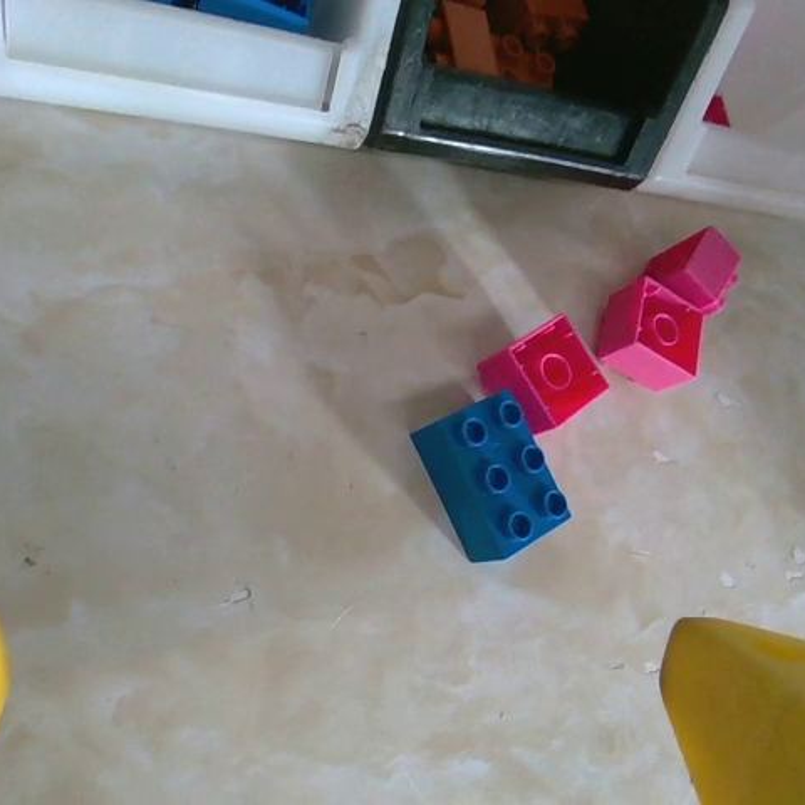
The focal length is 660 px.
- If the items were listed from top to bottom as they appear in the image, would the blue lego seen at [502, 498] come after the pink lego seen at [550, 373]?
= yes
- Panning which way, right or left, would carry the pink lego seen at [550, 373] out of view before it ever reaches the centre?
= left
- If you slide a card upward over the picture from the bottom, which of the pink lego seen at [550, 373] or the blue lego seen at [502, 498] disappears sooner?
= the blue lego
